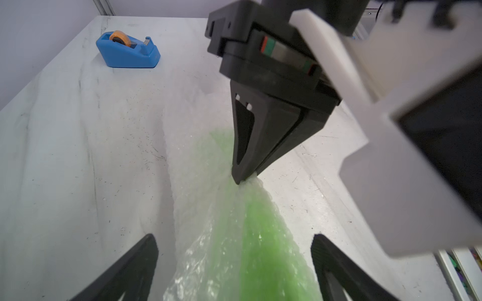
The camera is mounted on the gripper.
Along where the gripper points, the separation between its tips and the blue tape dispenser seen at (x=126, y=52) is 0.35 m.
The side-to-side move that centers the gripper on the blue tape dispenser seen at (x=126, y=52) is 0.24 m to the left.
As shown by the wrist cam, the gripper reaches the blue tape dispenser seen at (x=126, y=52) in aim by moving up.
